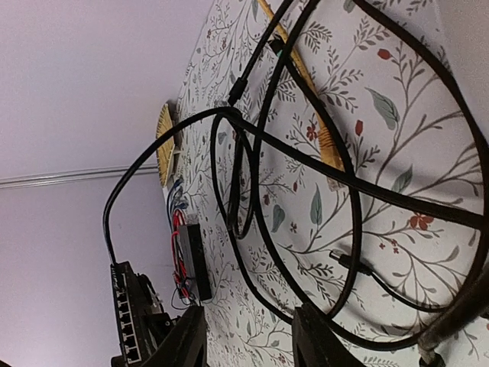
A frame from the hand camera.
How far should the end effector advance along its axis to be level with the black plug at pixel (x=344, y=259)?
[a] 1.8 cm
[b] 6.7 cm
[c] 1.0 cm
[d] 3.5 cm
[b]
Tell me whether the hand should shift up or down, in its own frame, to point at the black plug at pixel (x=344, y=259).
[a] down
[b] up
[a]
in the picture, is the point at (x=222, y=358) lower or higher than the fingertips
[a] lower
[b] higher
[a]
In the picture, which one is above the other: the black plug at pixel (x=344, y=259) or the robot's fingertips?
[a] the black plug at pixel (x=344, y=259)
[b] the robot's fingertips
[a]
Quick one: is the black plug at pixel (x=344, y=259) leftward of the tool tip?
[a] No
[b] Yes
[a]
